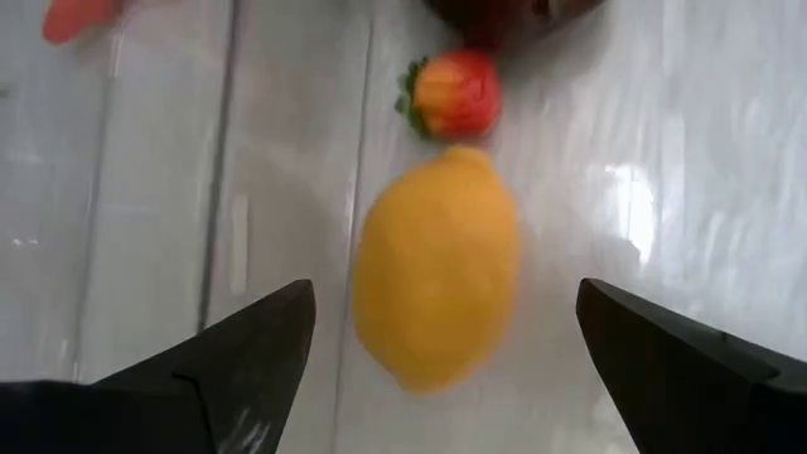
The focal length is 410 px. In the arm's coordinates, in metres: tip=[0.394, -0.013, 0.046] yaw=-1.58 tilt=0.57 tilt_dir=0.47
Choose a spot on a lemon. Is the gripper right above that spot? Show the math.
Lemon: pixel (436, 264)
Going straight down, the gripper lands at: (445, 300)
Gap right in the image ~ -0.001 m
Gap up in the image ~ 0.010 m
Image right, in the arm's axes = (cos(yaw), sin(yaw)) = (cos(-1.58), sin(-1.58)) = (-0.009, -1.000)
Image up, in the arm's axes = (-sin(yaw), cos(yaw)) = (1.000, -0.009)
Move = gap right * image right + gap up * image up = -0.001 * (-0.009, -1.000) + 0.010 * (1.000, -0.009) = (0.010, 0.001) m
New position = tip + move = (0.394, -0.013) + (0.010, 0.001) = (0.404, -0.012) m
Distance to move = sqrt(0.010**2 + 0.001**2) = 0.010 m
Lined up (within 0.02 m)? 0.010 < 0.02, so yes
